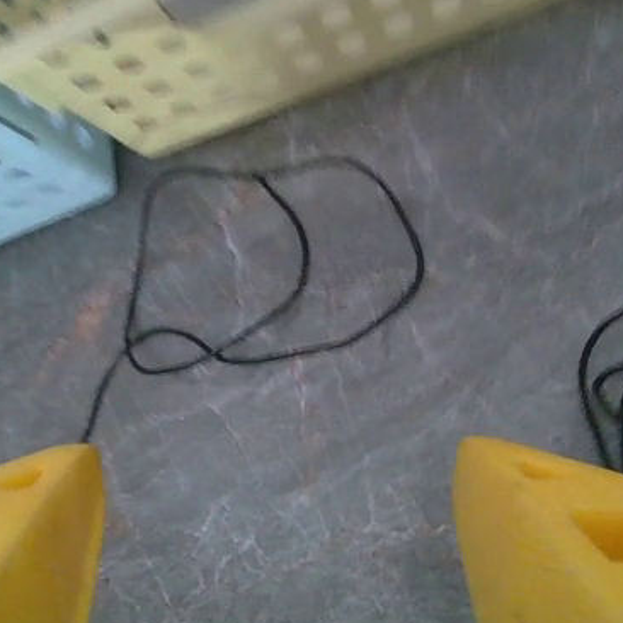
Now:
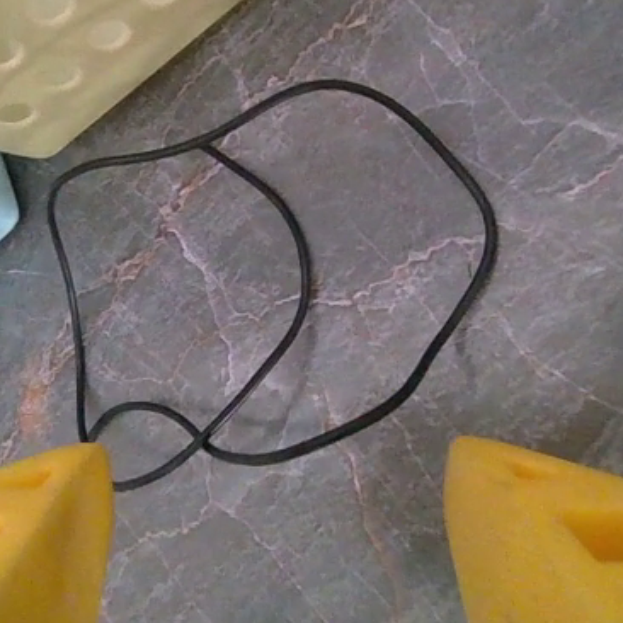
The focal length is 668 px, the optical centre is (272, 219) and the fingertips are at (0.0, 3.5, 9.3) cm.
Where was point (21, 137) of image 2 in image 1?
[140, 138]
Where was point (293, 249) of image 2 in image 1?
[299, 254]
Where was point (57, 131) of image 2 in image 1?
[163, 141]
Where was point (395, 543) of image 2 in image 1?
[316, 442]
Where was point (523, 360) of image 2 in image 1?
[418, 348]
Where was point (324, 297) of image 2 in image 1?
[310, 287]
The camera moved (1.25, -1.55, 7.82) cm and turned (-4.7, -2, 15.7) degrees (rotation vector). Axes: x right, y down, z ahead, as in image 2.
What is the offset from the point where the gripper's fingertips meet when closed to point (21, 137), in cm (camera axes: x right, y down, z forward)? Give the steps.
In image 1: (140, 138)
Lens distortion: small
With the camera's turn undone = (140, 138) rotated by (4.7, 2, -15.7) degrees = (138, 119)
Disparity in x = 138 - 21 = 117 px
Pixels from centre = 138 - 272 = -134 px
Depth = (focal length * move right - pixels from centre * move ahead) / disparity = (668 * 1.25 - (-134) * 7.82) / 117 = (835 - (-1047.88)) / 117 = 1882.88 / 117 = 16.1 cm
Right of the camera = (x - centre x) * depth / focal length = (21 - 272) * 16.1 / 668 = -6.0 cm
Down from the camera = (y - centre y) * depth / focal length = (137 - 219) * 16.1 / 668 = -2.0 cm
Offset = (right, down, depth) - fingertips = (-6.0, -2.0, 16.1) - (0.0, 3.5, 9.3) = (-6.0, -5.5, 6.8) cm
Would closing now pinch that exact spot? no
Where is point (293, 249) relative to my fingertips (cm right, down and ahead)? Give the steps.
In image 1: (299, 254)
Lens distortion: small
With the camera's turn undone = (299, 254) rotated by (4.7, 2, -15.7) degrees = (323, 188)
Disparity in y = 188 - 249 = -61 px
Pixels from centre = 188 - 219 = -31 px
Depth = (focal length * move down - pixels from centre * move ahead) / disparity = (668 * (-1.55) - (-31) * 7.82) / (-61) = (-1035.4 - (-242.42)) / (-61) = -792.98 / (-61) = 13.0 cm
Right of the camera = (x - centre x) * depth / focal length = (293 - 272) * 13.0 / 668 = 0.4 cm
Down from the camera = (y - centre y) * depth / focal length = (249 - 219) * 13.0 / 668 = 0.6 cm
Offset = (right, down, depth) - fingertips = (0.4, 0.6, 13.0) - (0.0, 3.5, 9.3) = (0.4, -2.9, 3.7) cm
Would closing now pinch that exact spot? no
